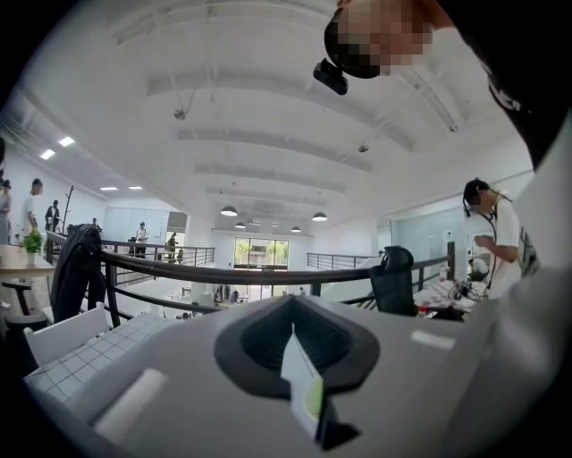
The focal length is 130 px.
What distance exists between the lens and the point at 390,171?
3.154 m

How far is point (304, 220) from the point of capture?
6820 millimetres

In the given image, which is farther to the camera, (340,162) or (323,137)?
(340,162)

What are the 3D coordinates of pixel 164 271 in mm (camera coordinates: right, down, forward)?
(-665, 227, 558)

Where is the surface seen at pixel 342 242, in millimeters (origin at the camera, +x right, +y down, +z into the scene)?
(2164, 538, 5137)

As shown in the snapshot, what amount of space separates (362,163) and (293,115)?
8.044 feet

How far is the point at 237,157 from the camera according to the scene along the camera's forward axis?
3372mm

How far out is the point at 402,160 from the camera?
2.726 meters

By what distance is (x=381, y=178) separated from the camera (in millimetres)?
3471

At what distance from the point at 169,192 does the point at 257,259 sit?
4.394 meters

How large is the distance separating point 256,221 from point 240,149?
3.545 m

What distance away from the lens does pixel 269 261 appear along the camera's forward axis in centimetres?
619.7

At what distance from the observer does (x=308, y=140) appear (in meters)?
2.857

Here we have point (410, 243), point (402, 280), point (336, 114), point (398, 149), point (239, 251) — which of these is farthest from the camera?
point (239, 251)

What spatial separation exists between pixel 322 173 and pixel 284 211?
265.7 centimetres

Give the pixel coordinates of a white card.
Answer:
(298, 380)

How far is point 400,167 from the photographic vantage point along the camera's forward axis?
2.822 metres

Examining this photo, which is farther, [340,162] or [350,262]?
[350,262]
